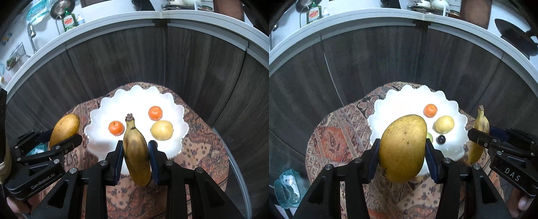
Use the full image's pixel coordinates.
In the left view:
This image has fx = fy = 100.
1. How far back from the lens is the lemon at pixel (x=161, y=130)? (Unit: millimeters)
Looks like 256 millimeters.
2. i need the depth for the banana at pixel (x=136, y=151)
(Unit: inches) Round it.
About 4 inches from the camera.
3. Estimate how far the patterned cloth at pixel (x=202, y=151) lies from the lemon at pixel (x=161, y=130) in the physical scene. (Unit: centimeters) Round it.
Best guess: 14 centimeters.
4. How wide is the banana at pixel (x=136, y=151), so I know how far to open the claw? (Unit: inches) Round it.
1 inch
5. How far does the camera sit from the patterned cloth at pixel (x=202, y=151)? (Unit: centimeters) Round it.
I'd say 24 centimeters.
